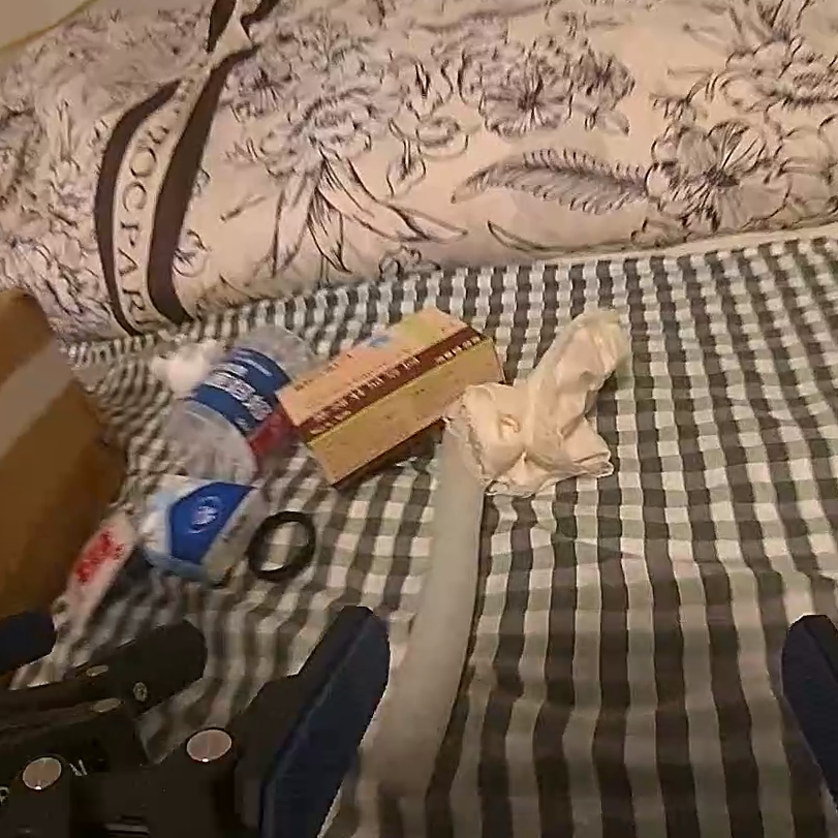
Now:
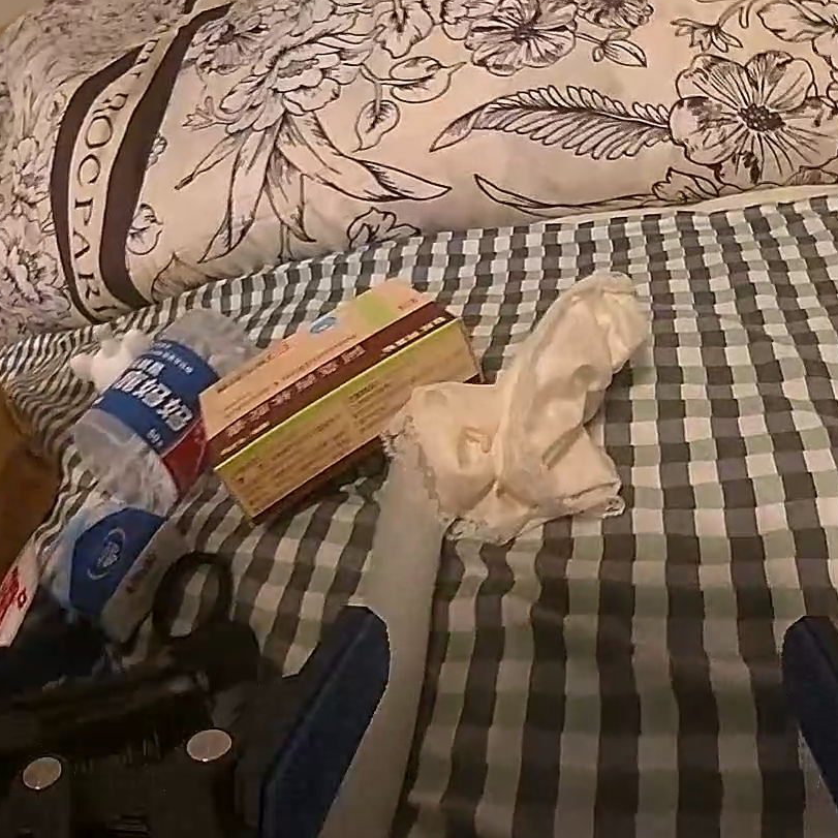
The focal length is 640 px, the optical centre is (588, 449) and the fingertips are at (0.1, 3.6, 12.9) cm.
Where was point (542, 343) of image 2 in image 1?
[558, 356]
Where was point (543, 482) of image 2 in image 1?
[560, 449]
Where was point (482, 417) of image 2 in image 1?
[513, 407]
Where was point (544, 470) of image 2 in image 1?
[561, 440]
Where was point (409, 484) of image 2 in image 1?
[462, 453]
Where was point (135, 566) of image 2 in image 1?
[230, 523]
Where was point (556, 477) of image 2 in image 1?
[567, 448]
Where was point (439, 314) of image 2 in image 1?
[475, 335]
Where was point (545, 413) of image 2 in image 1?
[559, 403]
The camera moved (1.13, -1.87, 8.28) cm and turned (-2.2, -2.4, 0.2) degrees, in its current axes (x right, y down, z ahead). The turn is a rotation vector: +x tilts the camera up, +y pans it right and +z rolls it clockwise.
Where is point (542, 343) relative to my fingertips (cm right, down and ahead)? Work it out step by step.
Same point in image 1: (558, 356)
Lens distortion: small
With the camera's turn undone = (558, 356) rotated by (2.2, 2.4, -0.2) degrees = (584, 331)
Disparity in x = 584 − 542 = 42 px
Pixels from centre = 584 − 588 = -4 px
Depth = (focal length × move right − pixels from centre × move ahead) ÷ disparity = (640 × 1.13 − (-4) × 8.28) ÷ 42 = (723.2 − (-33.12)) ÷ 42 = 756.32 ÷ 42 = 18.0 cm
Right of the camera = (x − centre x) × depth ÷ focal length = (542 − 588) × 18.0 ÷ 640 = -1.3 cm
Down from the camera = (y − centre y) × depth ÷ focal length = (343 − 449) × 18.0 ÷ 640 = -3.0 cm
From the fingertips = (right, down, depth) − fingertips = (-1.3, -3.0, 18.0) − (0.1, 3.6, 12.9) = (-1.4, -6.6, 5.1) cm
Between the fingers? no
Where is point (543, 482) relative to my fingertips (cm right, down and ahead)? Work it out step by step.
Same point in image 1: (560, 449)
Lens distortion: small
With the camera's turn undone = (560, 449) rotated by (2.2, 2.4, -0.2) degrees = (587, 424)
Disparity in y = 424 − 482 = -58 px
Pixels from centre = 424 − 449 = -25 px
Depth = (focal length × move down − pixels from centre × move ahead) ÷ disparity = (640 × (-1.87) − (-25) × 8.28) ÷ (-58) = (-1196.8 − (-207)) ÷ (-58) = -989.8 ÷ (-58) = 17.1 cm
Right of the camera = (x − centre x) × depth ÷ focal length = (543 − 588) × 17.1 ÷ 640 = -1.2 cm
Down from the camera = (y − centre y) × depth ÷ focal length = (482 − 449) × 17.1 ÷ 640 = 0.9 cm
From the fingertips = (right, down, depth) − fingertips = (-1.2, 0.9, 17.1) − (0.1, 3.6, 12.9) = (-1.3, -2.7, 4.2) cm
Between the fingers? no
